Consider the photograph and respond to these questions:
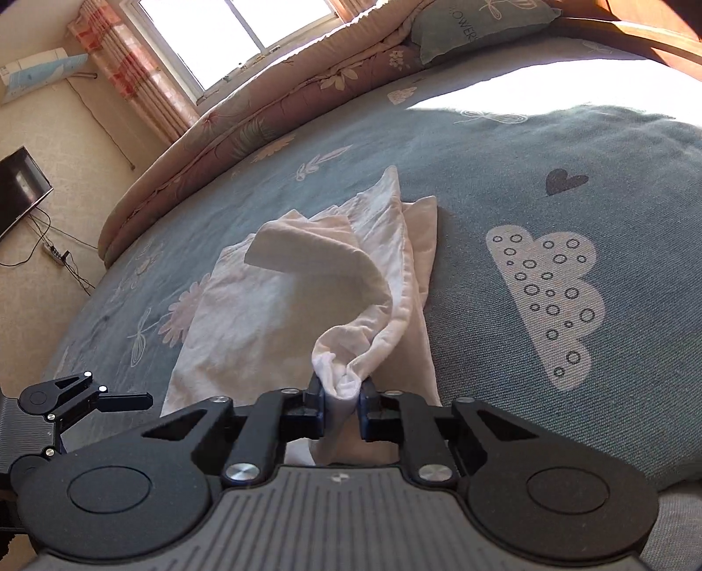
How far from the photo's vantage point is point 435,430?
7.5 cm

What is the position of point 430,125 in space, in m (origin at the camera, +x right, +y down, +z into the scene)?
(0.129, -0.236, 0.403)

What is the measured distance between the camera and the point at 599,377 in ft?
0.379

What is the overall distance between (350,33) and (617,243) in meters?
0.898

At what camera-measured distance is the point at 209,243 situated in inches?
20.77

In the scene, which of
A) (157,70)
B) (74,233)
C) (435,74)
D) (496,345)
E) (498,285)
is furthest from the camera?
(157,70)

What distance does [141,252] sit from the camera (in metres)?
0.878

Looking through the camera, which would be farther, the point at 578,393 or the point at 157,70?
the point at 157,70

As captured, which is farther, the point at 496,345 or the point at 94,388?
the point at 94,388

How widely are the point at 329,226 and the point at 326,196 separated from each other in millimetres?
202

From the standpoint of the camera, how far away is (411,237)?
0.788ft

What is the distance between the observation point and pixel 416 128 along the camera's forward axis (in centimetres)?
42.1

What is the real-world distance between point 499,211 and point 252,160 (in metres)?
0.774

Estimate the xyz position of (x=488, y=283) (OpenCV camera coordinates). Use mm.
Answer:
(94, -7, 190)

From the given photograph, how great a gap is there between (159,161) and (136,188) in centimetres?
17.7

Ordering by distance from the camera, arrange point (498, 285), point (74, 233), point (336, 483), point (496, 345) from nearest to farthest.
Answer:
point (336, 483), point (496, 345), point (498, 285), point (74, 233)

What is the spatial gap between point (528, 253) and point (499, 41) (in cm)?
75.5

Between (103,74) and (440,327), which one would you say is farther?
(103,74)

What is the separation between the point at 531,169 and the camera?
0.237m

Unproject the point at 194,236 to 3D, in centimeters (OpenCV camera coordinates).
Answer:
(-29.4, -11.7, 61.8)

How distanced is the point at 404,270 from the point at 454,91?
47.8 centimetres

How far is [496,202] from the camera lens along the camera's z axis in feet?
0.764

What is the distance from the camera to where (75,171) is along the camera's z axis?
4.954 feet
